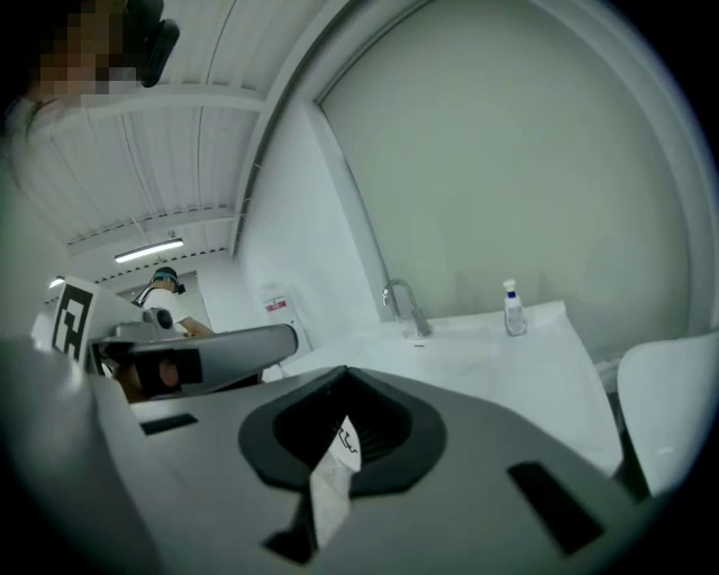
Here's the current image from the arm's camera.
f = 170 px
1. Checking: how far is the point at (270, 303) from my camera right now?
about 58.4 inches
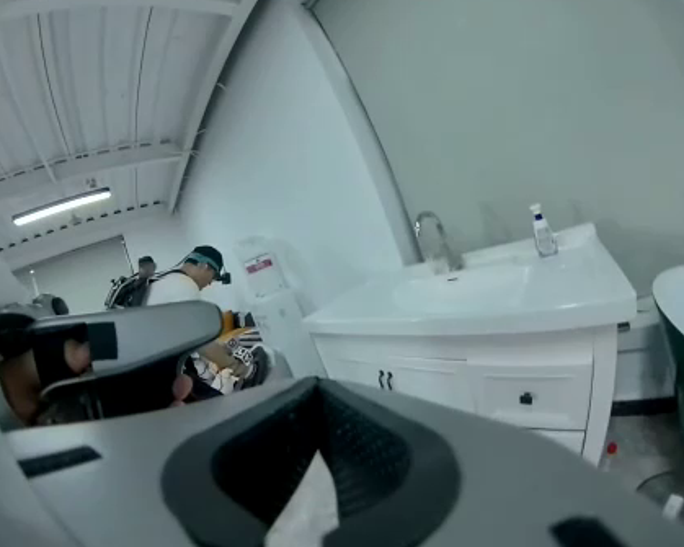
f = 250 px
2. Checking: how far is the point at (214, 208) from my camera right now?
about 98.0 inches
